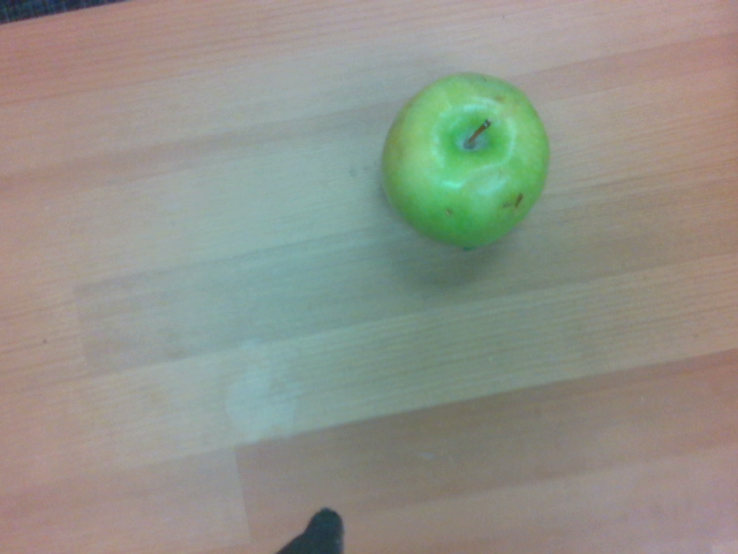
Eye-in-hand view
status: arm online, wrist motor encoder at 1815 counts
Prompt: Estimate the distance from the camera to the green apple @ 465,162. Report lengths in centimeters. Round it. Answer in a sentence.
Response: The green apple @ 465,162 sits about 26 cm away.

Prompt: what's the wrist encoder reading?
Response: 1815 counts

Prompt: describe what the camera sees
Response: A green apple sits on a wood-grain surface, with a dark tip poking in at the bottom edge.

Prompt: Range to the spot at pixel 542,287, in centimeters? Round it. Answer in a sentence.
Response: The depth is 32 cm.

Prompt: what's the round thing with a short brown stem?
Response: a green apple

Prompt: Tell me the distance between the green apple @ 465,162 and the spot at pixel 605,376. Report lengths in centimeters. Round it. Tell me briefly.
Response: Straight line: 13 cm.

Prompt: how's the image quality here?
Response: a bit soft and hazy

